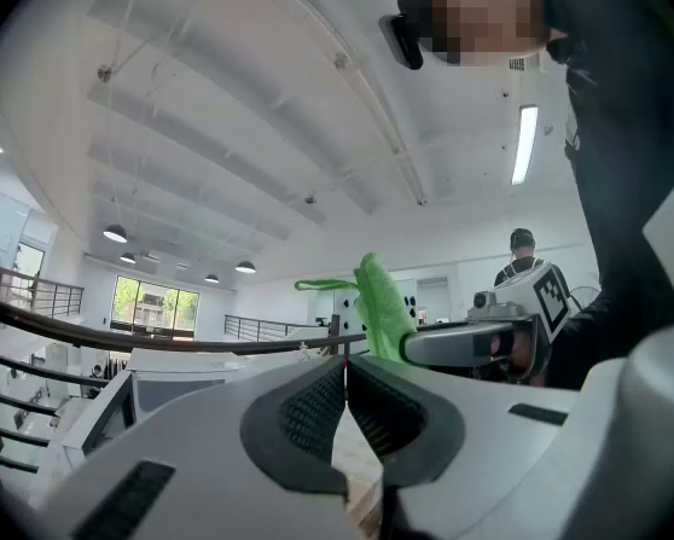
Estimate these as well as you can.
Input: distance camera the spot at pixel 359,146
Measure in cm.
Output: 247.5
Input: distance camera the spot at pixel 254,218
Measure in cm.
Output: 430.1
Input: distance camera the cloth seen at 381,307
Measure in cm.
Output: 14.4
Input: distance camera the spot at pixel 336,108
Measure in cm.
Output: 190.3
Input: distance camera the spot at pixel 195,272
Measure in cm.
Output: 542.8
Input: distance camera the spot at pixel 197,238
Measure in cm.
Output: 460.2
